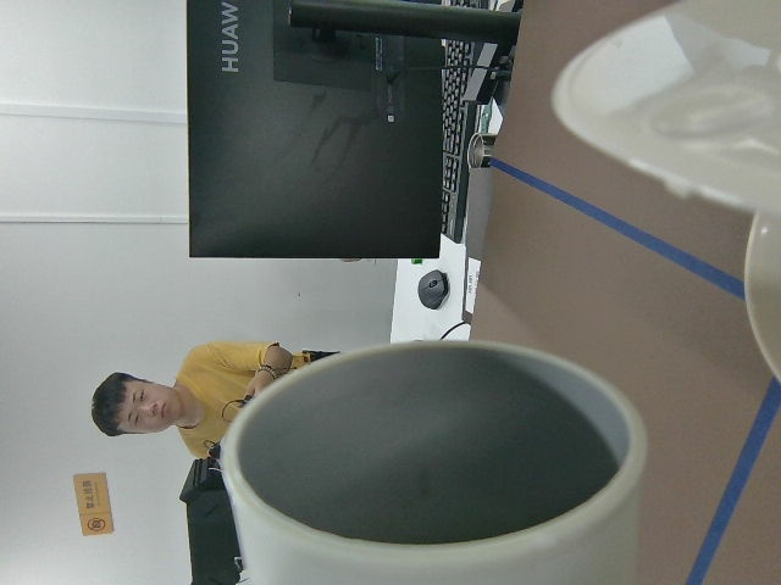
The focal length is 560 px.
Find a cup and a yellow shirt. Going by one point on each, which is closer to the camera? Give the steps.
Cup: at (421, 462), depth ≈ 15.2 cm
Yellow shirt: at (217, 371), depth ≈ 206.4 cm
Comparison: 15.2 < 206.4
Closer: cup
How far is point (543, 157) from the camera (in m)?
0.56
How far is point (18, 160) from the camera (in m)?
2.23
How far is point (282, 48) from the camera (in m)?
0.67
